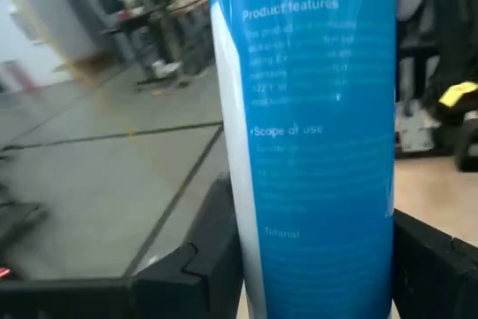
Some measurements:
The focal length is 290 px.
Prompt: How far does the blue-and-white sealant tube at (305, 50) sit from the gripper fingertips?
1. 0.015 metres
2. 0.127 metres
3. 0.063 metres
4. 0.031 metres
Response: 3

